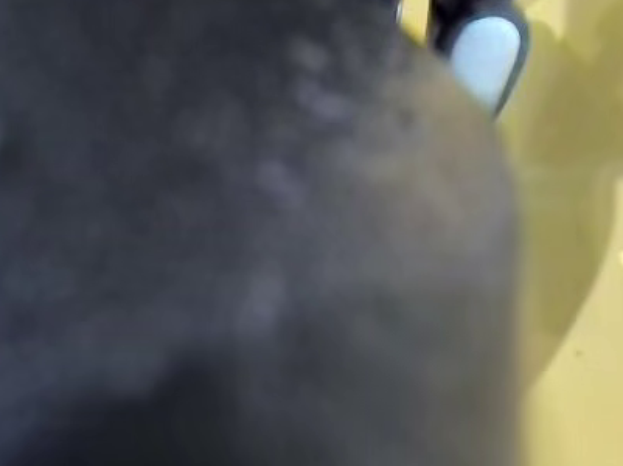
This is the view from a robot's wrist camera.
depth reading for the point at <365, 45>: 6.4 cm
d(the point at <384, 243>, the point at <191, 179>): 2.5 cm
the point at <438, 330> depth (from camera): 6.6 cm
the point at <438, 330> to the point at <442, 423> straight line: 1.2 cm
the point at <442, 423> range from camera: 6.3 cm
the point at <274, 78> range from camera: 5.6 cm
viewer distance to the point at <191, 179>: 5.1 cm
